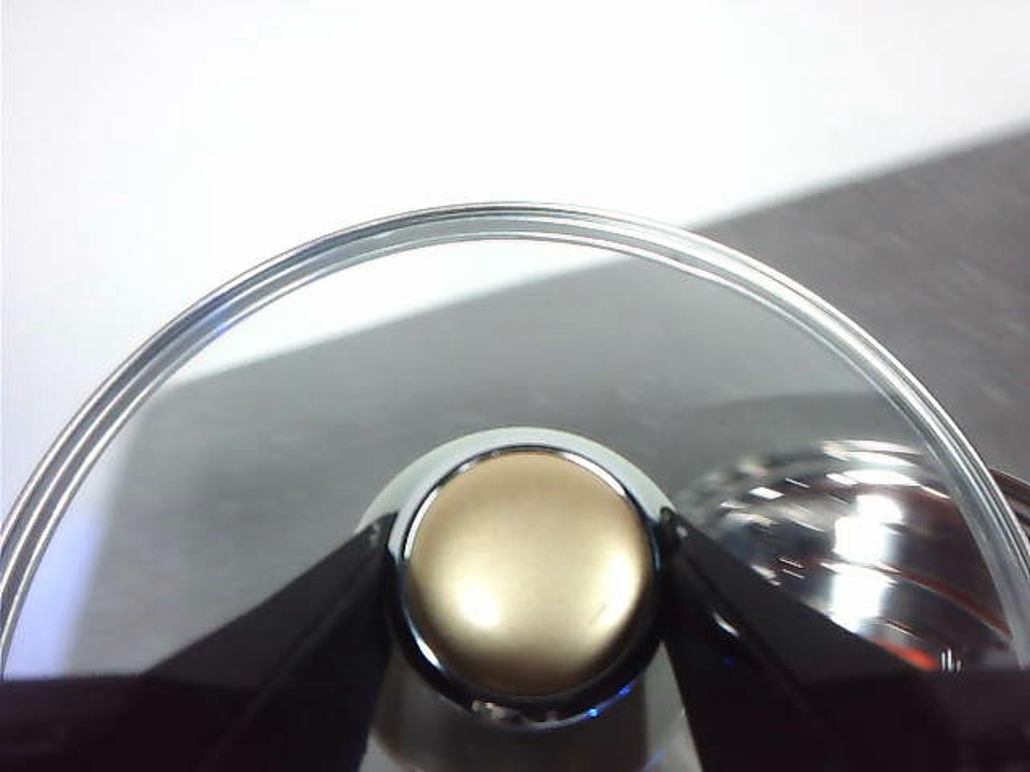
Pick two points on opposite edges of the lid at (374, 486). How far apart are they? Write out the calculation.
True size: about 22.5 cm
Edge pixels: (26, 486), (995, 486)
Size in the image = 995 - 26 = 969 px
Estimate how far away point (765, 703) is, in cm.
8.2
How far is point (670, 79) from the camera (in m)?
0.683
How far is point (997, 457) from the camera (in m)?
0.514
